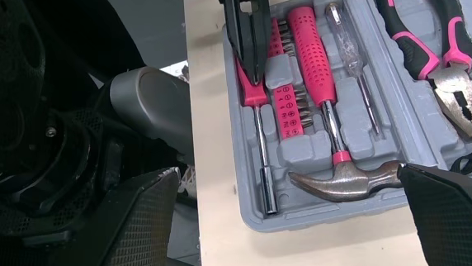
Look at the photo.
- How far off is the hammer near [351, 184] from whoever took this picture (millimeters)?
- 205 mm
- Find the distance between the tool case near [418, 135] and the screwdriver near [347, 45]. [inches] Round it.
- 4 in
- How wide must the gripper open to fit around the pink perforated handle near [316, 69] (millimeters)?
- 20 mm
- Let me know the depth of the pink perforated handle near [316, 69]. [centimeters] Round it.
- 25 cm
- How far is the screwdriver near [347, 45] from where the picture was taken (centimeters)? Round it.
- 25 cm
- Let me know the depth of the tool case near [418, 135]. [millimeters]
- 212 mm
